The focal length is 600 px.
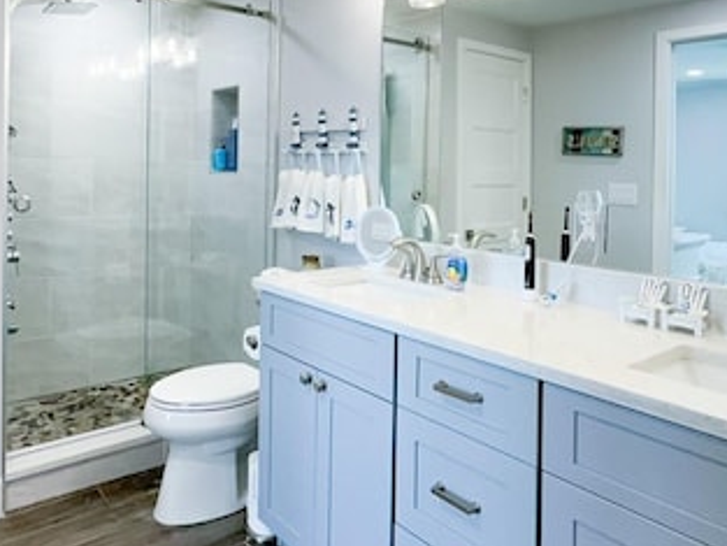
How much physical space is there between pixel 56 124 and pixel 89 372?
4.68ft

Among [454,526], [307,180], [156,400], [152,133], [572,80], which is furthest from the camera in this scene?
[152,133]

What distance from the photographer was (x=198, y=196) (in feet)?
11.8

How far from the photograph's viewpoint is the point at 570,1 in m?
1.83

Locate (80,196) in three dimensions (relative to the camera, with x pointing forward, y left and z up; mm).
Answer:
(3246, 1617, 444)

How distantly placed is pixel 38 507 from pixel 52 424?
632 mm

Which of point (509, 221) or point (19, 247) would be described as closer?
point (509, 221)

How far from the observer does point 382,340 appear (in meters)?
1.69

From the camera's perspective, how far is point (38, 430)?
2.87m

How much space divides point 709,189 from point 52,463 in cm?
249

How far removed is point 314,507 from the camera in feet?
6.52

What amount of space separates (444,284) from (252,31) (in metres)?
1.82

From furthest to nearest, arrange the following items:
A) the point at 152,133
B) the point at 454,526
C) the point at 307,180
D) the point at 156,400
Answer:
the point at 152,133 → the point at 307,180 → the point at 156,400 → the point at 454,526

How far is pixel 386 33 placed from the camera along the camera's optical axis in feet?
7.62

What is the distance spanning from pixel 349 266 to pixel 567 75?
121 cm

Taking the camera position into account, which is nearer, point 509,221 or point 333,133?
point 509,221

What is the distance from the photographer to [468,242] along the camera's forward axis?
2251mm

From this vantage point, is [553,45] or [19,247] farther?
[19,247]

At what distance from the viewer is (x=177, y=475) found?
237 centimetres

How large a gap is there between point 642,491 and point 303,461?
3.50ft

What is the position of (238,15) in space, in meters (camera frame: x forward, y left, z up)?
(3.04, 0.68, 1.41)

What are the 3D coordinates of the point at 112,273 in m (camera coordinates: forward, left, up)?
(3.46, 1.49, 0.02)

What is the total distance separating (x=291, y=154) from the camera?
2.87 m
